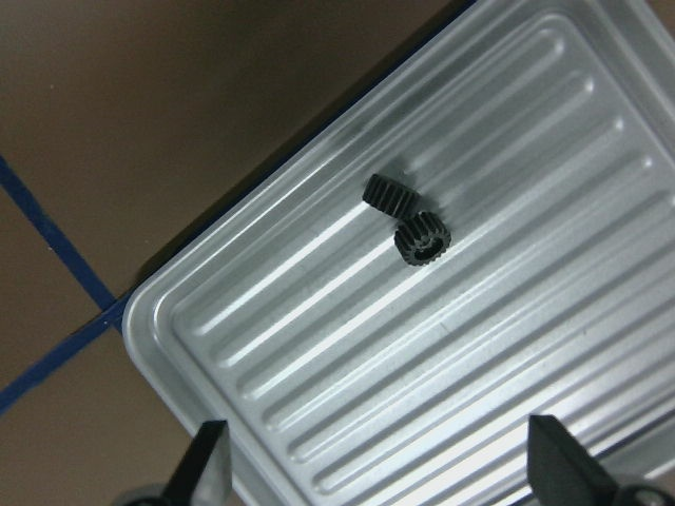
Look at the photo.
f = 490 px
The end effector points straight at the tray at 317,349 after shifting 2.2 cm left and 0.5 cm up.
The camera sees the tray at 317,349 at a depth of 23.0 cm.
